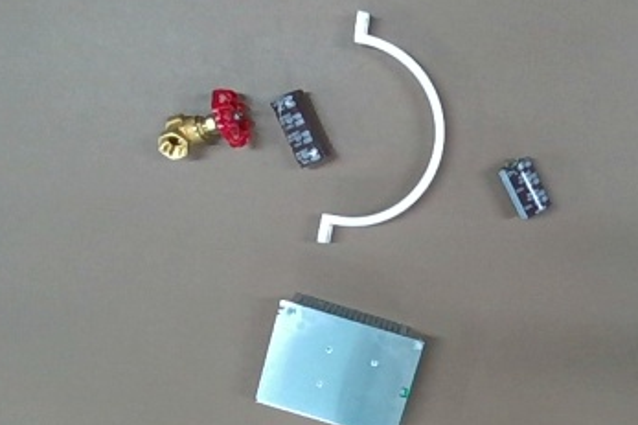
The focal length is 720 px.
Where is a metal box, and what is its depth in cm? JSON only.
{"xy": [341, 365], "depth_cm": 63.0}
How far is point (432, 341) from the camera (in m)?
0.657
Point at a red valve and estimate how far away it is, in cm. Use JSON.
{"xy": [230, 109], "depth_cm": 59.3}
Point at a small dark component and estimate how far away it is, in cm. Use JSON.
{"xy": [295, 113], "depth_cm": 60.5}
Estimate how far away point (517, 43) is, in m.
0.606
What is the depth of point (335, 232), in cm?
64.5
